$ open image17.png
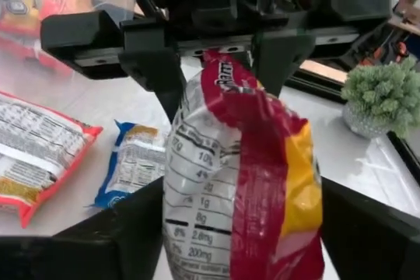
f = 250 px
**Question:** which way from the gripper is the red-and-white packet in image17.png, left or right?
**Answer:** left

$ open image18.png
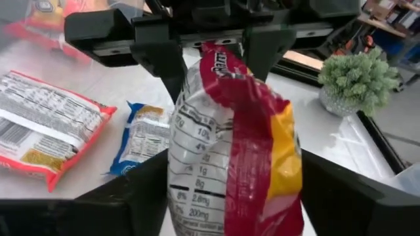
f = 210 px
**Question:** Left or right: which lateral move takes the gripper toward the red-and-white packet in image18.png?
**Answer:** left

